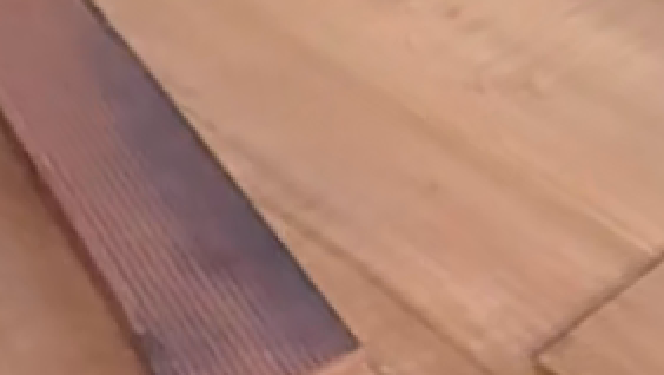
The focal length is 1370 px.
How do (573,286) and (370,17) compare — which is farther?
(370,17)

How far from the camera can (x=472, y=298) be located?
67.4 cm

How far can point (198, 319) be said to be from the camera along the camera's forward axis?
0.652m

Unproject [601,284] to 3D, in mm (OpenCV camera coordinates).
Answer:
(131, 47, 671)

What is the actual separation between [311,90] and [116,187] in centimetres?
14.7

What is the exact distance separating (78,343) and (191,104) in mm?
194

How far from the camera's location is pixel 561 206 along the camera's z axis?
2.358 feet

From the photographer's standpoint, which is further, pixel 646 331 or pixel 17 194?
pixel 17 194

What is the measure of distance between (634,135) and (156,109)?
0.266 meters

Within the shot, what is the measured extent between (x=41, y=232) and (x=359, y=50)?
0.231m

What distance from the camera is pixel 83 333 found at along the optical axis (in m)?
0.665

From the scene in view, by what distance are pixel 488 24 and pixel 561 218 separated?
17.7 centimetres

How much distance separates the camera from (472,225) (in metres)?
0.719

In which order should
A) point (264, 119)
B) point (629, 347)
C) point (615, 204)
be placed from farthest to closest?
point (264, 119)
point (615, 204)
point (629, 347)

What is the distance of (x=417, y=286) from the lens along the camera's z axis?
683 millimetres

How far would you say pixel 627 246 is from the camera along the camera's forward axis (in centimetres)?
68.8

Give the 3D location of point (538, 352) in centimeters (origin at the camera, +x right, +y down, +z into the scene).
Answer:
(9.6, 7.7, 64.0)

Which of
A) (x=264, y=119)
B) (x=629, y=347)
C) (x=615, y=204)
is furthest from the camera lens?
(x=264, y=119)

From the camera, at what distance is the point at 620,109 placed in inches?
30.42

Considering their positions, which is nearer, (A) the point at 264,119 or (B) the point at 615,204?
(B) the point at 615,204

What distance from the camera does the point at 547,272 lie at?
2.243 ft

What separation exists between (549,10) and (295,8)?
0.519ft

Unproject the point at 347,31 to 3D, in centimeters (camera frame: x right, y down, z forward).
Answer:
(0.9, -9.5, 84.9)
